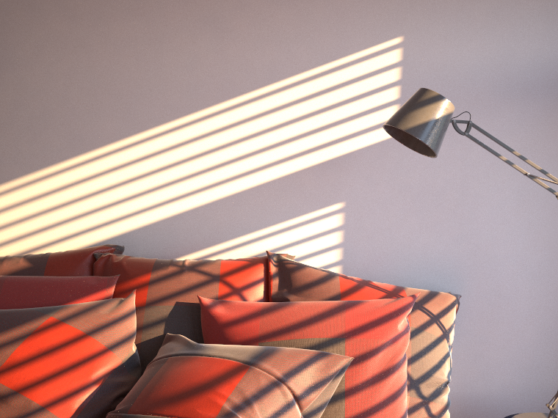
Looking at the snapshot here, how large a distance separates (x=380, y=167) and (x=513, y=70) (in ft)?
2.02

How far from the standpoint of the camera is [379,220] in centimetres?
259

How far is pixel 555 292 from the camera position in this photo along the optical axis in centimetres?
256

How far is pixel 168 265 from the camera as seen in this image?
2.40 meters

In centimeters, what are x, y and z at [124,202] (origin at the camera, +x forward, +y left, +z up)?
(267, 63, 3)

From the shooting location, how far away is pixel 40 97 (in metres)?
2.67

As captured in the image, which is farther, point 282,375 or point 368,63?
point 368,63

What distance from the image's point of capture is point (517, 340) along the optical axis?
2581 mm

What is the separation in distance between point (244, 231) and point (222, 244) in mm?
106

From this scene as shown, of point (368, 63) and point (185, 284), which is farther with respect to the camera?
point (368, 63)

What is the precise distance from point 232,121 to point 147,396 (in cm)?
124

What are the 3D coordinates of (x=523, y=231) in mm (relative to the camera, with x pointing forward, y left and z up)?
(2553, -959, -89)

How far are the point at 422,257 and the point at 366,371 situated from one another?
795mm

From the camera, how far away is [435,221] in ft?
8.45

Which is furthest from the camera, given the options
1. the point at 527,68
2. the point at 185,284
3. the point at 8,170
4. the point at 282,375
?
the point at 8,170

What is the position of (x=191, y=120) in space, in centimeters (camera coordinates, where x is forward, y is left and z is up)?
(263, 35, 35)

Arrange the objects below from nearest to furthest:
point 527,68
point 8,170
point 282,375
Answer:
point 282,375, point 527,68, point 8,170

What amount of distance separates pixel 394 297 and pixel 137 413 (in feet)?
3.43

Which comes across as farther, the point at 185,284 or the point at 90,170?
the point at 90,170

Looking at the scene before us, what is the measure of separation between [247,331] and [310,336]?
21 cm

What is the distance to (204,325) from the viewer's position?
217cm

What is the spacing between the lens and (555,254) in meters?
2.55

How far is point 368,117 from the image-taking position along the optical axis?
8.44 feet
